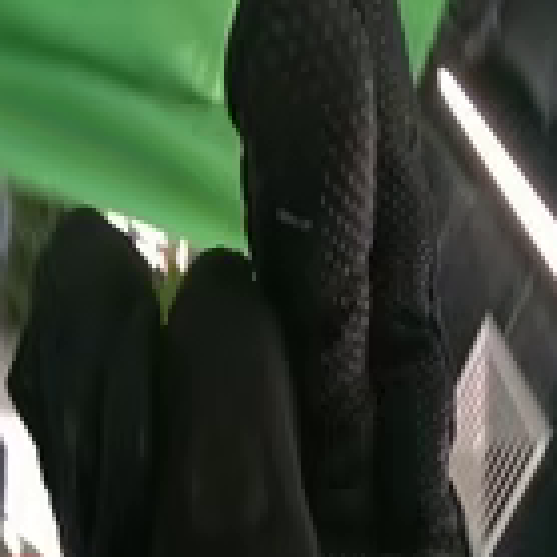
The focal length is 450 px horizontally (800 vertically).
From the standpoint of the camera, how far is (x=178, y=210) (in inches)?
57.86

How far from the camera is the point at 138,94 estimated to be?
1351 millimetres

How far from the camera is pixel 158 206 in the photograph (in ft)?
4.77

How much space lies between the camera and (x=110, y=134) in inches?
54.19

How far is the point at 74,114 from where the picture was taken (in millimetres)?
1340

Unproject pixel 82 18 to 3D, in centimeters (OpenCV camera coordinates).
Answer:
(-55.3, -41.2, 125.2)

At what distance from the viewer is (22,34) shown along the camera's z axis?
124.3 cm

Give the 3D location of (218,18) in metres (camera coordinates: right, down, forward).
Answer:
(-0.177, -0.428, 1.325)

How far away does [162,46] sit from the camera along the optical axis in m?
1.32

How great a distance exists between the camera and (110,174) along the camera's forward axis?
4.592 feet

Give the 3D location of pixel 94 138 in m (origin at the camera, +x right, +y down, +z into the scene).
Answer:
(-0.568, -0.242, 1.371)

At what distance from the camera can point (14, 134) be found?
1310mm
